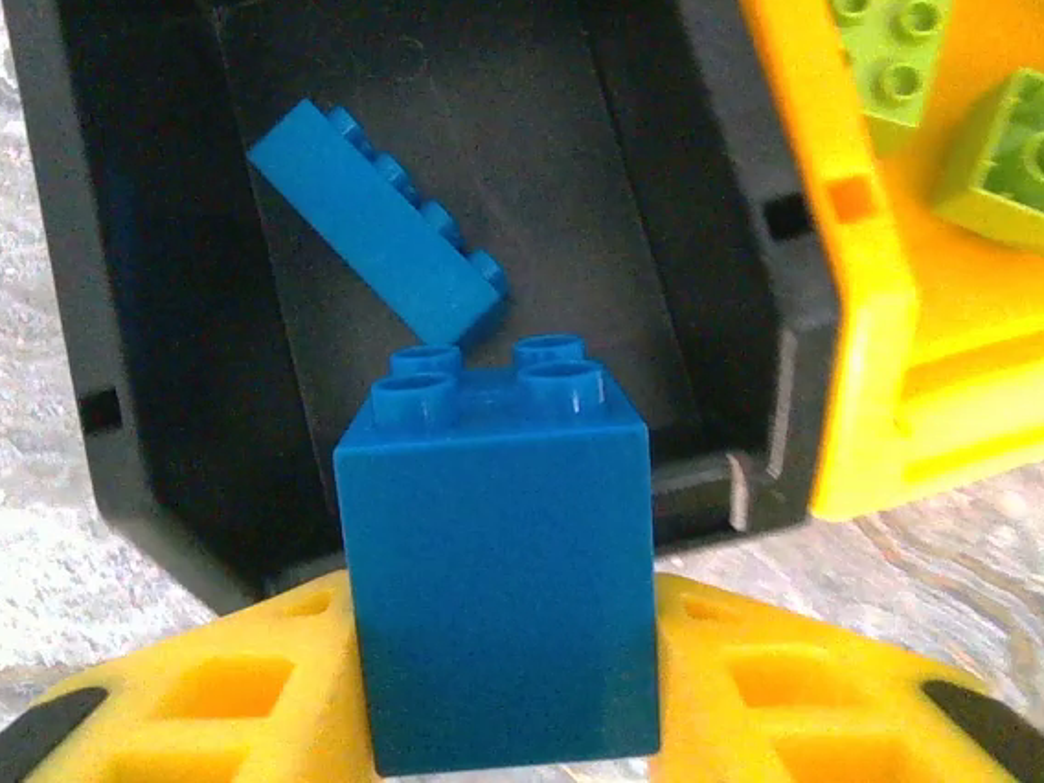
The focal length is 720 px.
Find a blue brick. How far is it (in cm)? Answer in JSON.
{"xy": [495, 487], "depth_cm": 7.3}
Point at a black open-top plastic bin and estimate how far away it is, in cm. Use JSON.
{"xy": [552, 61], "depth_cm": 19.4}
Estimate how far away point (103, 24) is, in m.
0.139
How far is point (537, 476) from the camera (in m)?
0.073
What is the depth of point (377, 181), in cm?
16.0
